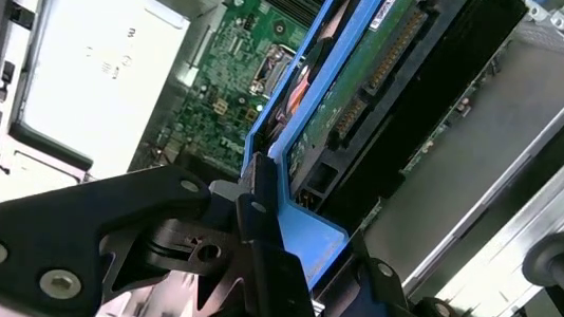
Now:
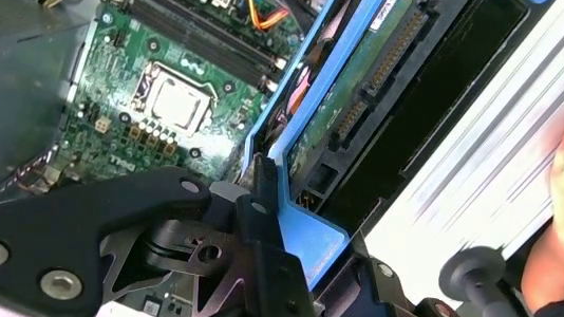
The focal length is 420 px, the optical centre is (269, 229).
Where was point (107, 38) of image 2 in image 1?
[236, 21]
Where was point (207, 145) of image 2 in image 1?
hidden
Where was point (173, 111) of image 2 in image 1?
hidden
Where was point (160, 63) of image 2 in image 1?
[284, 46]
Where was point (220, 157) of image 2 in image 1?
hidden
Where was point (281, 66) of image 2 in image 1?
hidden
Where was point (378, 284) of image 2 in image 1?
on the gripper
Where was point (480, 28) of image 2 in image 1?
moved
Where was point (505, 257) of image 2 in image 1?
out of view
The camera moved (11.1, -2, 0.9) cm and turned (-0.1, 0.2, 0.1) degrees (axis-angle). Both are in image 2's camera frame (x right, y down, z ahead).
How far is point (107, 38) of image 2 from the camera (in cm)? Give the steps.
Same point in image 1: (236, 21)
Lens distortion: small
Without the rotation = (236, 21) rotated by (0.1, -0.2, -0.1) degrees = (234, 20)
Shift in x = 234 - 107 = 127 px
Pixels from centre = 234 - 269 = -35 px
Depth = (focal length * move right - pixels from centre * move ahead) / shift = (420 * 11.1 - (-35) * 0.9) / 127 = (4662 - (-31.5)) / 127 = 4693.5 / 127 = 37.0 cm
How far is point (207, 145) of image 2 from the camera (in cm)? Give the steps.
Same point in image 1: hidden, so can't triangulate
Estimated depth: about 41.8 cm
